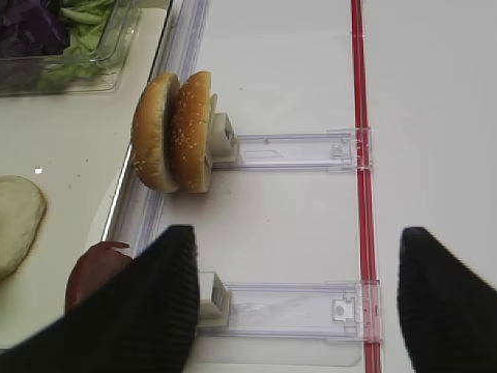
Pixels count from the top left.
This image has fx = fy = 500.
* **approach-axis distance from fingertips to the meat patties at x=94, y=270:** 0.152 m
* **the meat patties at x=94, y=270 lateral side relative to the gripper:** Left
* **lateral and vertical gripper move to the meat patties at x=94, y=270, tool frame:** 0.121 m left, then 0.118 m down
